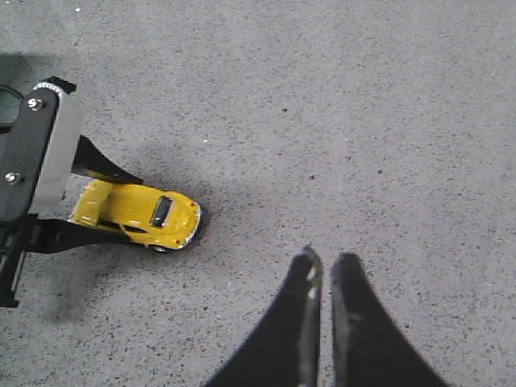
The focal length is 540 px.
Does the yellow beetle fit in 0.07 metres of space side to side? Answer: yep
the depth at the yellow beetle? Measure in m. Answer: 0.42 metres
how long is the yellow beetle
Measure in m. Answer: 0.10 metres
